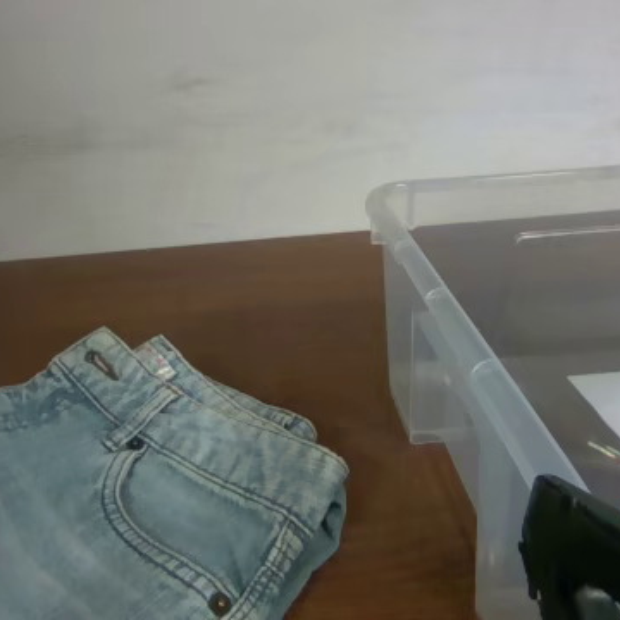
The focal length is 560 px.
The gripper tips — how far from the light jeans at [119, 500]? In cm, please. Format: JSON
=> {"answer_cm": 21}
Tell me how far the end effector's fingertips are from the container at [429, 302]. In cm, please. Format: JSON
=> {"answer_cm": 14}
